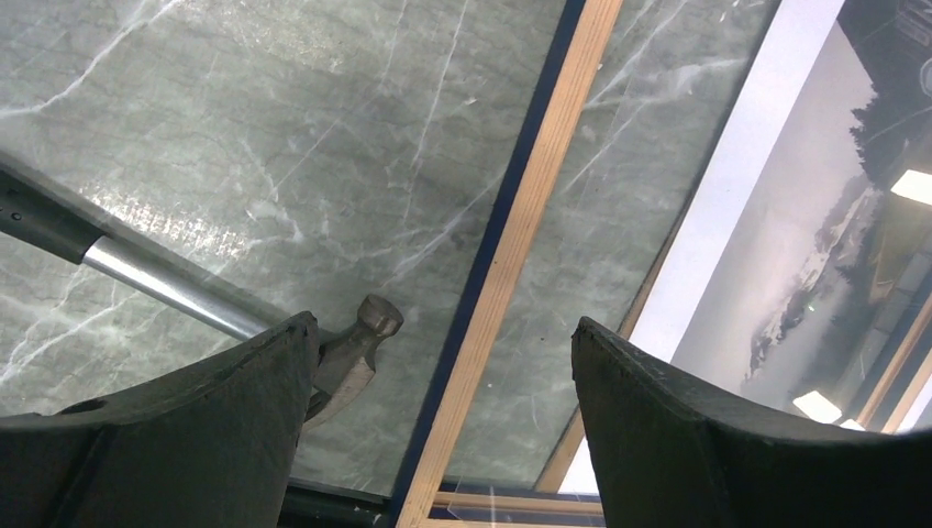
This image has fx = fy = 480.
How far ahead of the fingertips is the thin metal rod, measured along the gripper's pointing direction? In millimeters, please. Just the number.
30
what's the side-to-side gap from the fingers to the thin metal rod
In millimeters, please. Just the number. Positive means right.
-124
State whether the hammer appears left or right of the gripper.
left
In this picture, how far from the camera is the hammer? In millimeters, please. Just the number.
162
